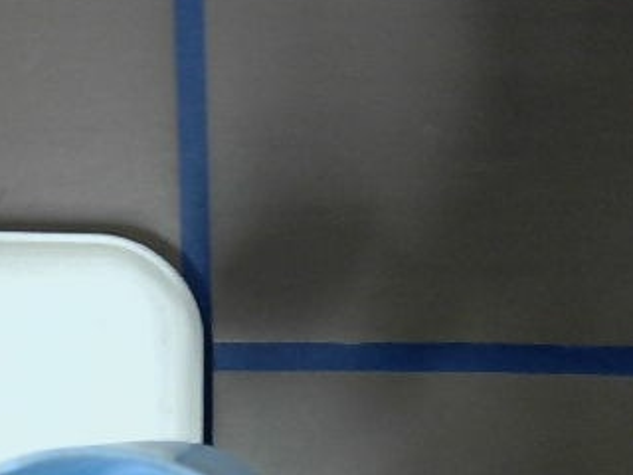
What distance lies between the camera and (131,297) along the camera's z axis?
295 millimetres

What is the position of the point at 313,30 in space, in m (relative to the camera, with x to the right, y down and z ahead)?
(-0.001, -0.063, 0.289)

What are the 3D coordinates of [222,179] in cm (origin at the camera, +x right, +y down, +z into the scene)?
(-3.0, -1.9, 29.4)

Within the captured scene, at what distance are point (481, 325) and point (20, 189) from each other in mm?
156

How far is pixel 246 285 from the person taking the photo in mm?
297

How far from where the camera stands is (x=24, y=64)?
0.291 meters

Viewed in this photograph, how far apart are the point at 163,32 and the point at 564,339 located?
0.525 ft

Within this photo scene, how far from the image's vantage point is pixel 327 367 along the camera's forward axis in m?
0.300

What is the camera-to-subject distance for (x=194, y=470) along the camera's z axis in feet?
0.524

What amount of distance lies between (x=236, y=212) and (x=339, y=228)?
0.033m

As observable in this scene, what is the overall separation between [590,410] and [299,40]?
15.1cm

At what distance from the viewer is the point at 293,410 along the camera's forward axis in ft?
0.989

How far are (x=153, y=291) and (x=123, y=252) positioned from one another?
0.016m

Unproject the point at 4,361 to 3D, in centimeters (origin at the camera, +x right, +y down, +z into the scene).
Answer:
(-10.4, 4.1, 29.8)

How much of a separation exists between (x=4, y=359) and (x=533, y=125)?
186 mm

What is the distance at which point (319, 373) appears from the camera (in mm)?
300

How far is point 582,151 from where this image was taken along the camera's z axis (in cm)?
29.2

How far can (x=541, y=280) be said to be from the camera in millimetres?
296
